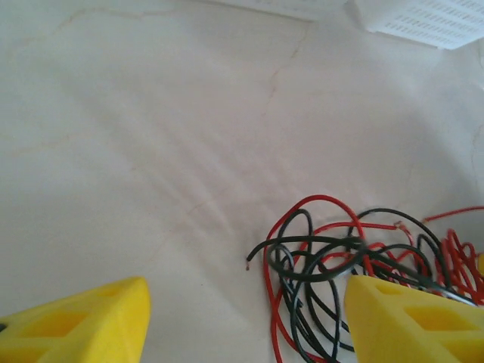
Which way to the white perforated basket at (448, 24) from the tool tip, left or right?

Right.

Along the approach axis only, how far from the fingertips to the white perforated basket at (448, 24)? I need it in millimeters. No need to be exact. Don't use digits.

Three hundred thirty-two millimetres.

